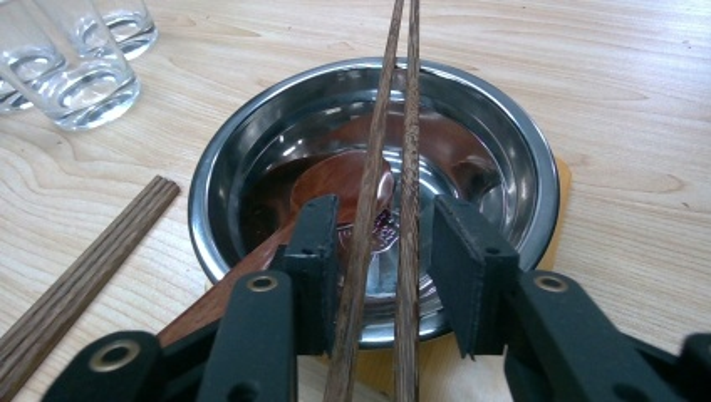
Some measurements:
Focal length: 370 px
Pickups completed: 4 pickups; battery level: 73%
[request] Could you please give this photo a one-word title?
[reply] Tableware
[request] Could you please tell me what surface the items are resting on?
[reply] A light wood-grain tabletop
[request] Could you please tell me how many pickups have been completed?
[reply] 4 pickups have been completed.
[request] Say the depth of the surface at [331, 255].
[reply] Roughly 79 mm.
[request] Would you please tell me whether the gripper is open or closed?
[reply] The gripper is open.
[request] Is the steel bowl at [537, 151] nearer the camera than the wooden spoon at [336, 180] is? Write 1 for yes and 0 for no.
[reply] 1
